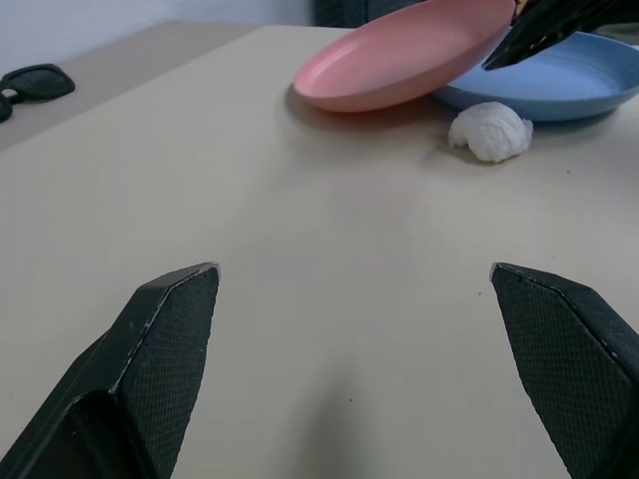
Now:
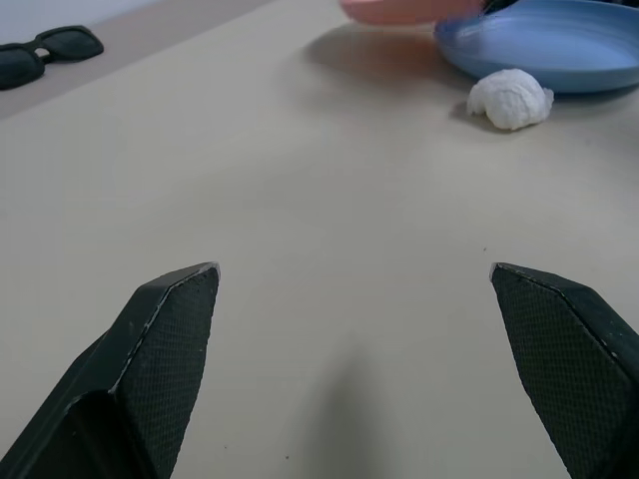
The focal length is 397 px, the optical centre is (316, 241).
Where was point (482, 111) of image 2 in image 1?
[464, 143]
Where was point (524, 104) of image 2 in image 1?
[506, 137]
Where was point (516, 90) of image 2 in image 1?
[497, 123]
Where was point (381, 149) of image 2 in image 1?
[367, 186]
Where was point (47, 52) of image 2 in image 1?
[15, 92]
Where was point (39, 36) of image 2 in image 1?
[6, 76]
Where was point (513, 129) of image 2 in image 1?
[496, 161]
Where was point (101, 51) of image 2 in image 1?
[72, 89]
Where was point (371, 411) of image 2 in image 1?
out of view
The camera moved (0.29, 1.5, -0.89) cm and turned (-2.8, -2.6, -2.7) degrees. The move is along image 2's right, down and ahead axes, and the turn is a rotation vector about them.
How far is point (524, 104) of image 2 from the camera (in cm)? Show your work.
Same point in image 1: (506, 137)
Lens distortion: small
Corrected for the turn = (506, 137) rotated by (2.8, 2.6, 2.7) degrees = (537, 123)
Disparity in y = 123 - 104 = 19 px
Pixels from centre = 123 - 241 = -118 px
Depth = (focal length * move down - pixels from centre * move ahead) / disparity = (397 * 1.5 - (-118) * (-0.89)) / 19 = (595.5 - 105.02) / 19 = 490.48 / 19 = 25.8 cm
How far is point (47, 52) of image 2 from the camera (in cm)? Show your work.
Same point in image 1: (15, 92)
Lens distortion: small
Corrected for the turn = (15, 92) rotated by (2.8, 2.6, 2.7) degrees = (44, 61)
Disparity in y = 61 - 52 = 9 px, too small to triangulate
Depth by eye ~ 43.1 cm
